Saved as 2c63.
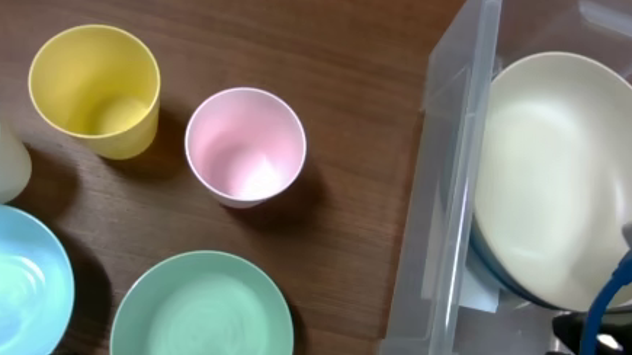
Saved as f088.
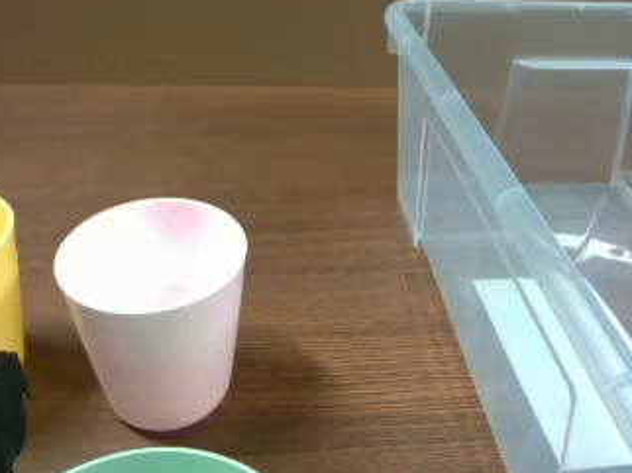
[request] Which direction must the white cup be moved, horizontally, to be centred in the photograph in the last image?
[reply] right
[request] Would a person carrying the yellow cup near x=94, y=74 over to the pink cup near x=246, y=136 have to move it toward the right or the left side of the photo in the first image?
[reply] right
